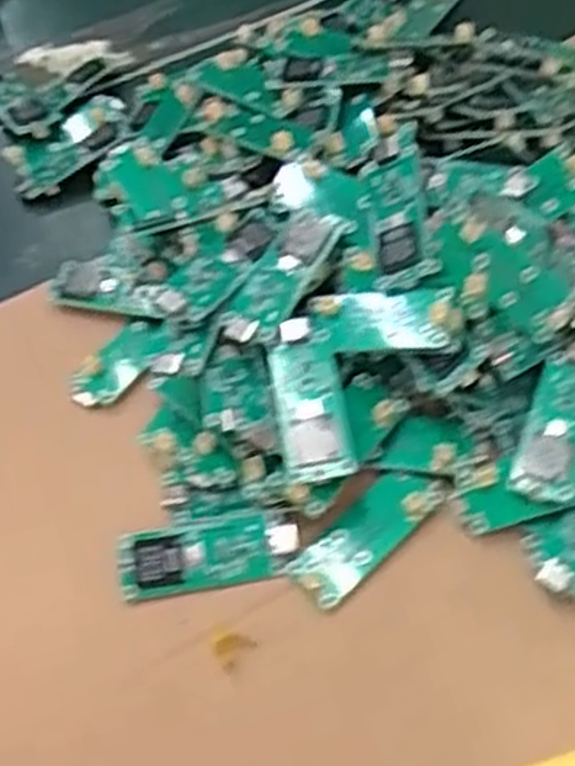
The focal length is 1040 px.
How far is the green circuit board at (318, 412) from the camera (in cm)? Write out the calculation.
Opposite edges: (295, 342), (324, 484)
Actual size ≈ 4.3 cm
Apparent size = sqrt((324 - 295)^2 + (484 - 342)^2) = 145 px
Depth = focal length * actual size / apparent size = 1040 * 4.3 / 145 = 30.8 cm
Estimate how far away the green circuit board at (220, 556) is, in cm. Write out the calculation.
Opposite edges: (118, 571), (299, 536)
Actual size ≈ 5.4 cm
Apparent size = sqrt((299 - 118)^2 + (571 - 536)^2) = 184 px
Depth = focal length * actual size / apparent size = 1040 * 5.4 / 184 = 30.5 cm
